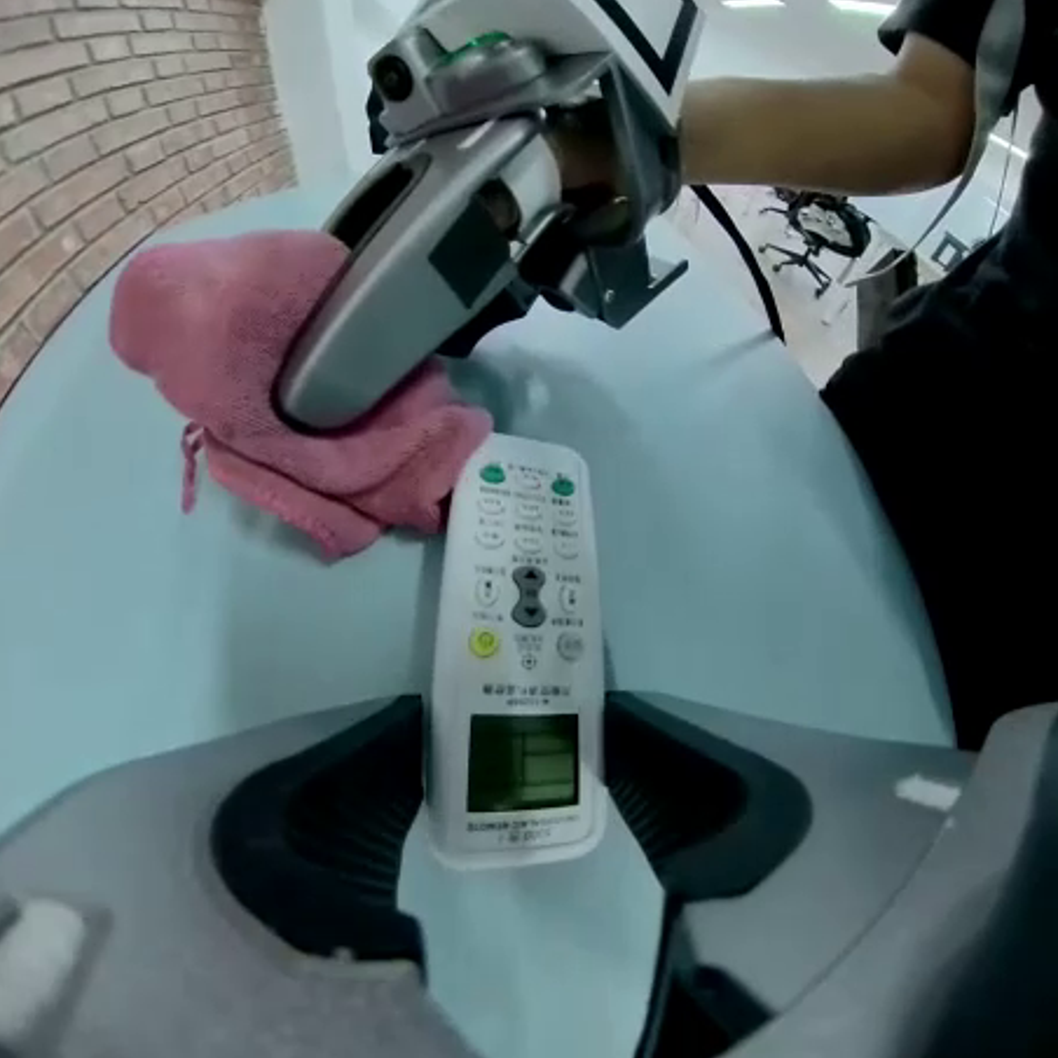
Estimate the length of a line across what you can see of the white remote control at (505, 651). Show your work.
True span: about 4.8 cm
Edges: (434, 652), (603, 650)
Apparent span = sqrt((603 - 434)^2 + (652 - 650)^2) = 169 px
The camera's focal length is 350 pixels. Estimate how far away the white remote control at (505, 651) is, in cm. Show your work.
Depth = focal length * true span / apparent span = 350 * 4.8 / 169 = 9.9 cm
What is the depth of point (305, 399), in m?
0.082
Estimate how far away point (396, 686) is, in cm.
10.4
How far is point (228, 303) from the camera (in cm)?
6.6
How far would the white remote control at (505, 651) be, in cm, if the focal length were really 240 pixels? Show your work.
Depth = focal length * true span / apparent span = 240 * 4.8 / 169 = 6.8 cm
